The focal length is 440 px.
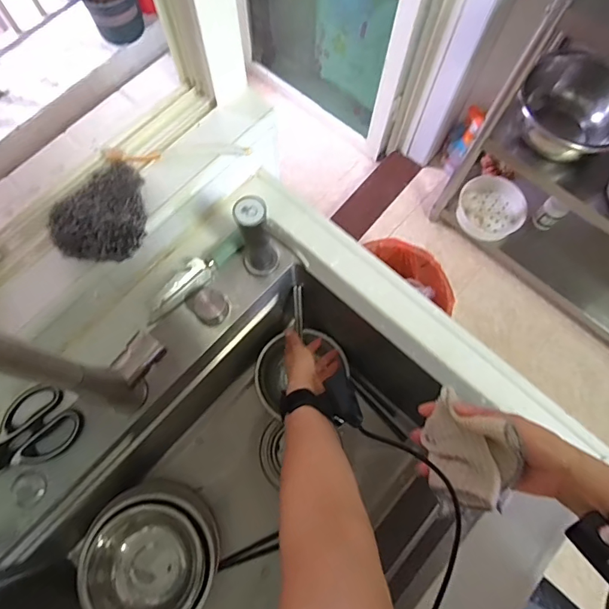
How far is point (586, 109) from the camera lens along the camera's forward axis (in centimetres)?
115.3

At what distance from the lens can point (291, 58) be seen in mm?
1815

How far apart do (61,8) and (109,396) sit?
1896 mm

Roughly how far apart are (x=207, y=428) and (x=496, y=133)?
1042 millimetres

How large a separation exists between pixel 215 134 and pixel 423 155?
1.234 metres

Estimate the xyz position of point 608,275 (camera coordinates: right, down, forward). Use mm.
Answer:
(967, -92, 1426)

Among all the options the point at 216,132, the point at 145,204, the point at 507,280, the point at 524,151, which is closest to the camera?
the point at 145,204

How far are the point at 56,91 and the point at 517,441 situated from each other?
194.7 centimetres

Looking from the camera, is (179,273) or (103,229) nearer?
(103,229)

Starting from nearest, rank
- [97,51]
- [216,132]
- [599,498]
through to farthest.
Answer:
[599,498] → [216,132] → [97,51]

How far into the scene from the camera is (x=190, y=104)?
62.6 centimetres

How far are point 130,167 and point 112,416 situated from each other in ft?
1.017

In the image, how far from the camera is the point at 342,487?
0.413 metres

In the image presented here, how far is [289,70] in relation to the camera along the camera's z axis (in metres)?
1.834

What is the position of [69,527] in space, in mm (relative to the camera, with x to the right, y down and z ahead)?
(-347, 330, 649)

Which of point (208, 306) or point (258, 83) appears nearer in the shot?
point (208, 306)

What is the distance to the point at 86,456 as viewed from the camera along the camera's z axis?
1.769ft

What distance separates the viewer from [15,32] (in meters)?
1.606

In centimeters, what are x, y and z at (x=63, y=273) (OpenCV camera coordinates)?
(-27.6, -3.6, 50.2)

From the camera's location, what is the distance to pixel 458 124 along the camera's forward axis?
1.580 metres

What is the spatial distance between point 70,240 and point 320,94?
157.8cm

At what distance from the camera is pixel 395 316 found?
58.9cm

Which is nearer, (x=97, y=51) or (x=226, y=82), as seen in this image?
(x=226, y=82)
